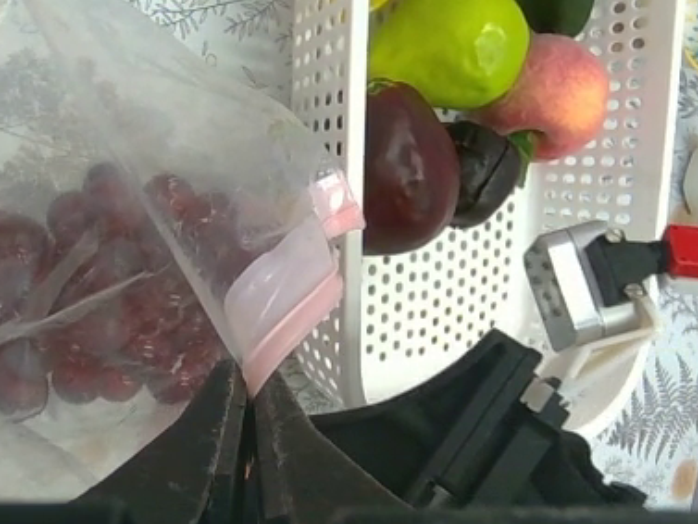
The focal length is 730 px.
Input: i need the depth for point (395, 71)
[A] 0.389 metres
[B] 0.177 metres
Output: [A]
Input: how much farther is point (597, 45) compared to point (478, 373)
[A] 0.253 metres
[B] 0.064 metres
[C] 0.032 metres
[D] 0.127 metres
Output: [A]
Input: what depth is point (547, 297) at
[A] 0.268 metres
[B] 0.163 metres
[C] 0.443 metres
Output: [A]
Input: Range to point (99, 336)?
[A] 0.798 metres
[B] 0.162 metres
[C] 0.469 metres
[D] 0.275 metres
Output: [D]
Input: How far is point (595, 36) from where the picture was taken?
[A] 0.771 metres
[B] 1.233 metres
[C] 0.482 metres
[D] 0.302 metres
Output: [C]
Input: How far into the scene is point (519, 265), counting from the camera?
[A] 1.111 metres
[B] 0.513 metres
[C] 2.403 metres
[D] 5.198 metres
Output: [B]
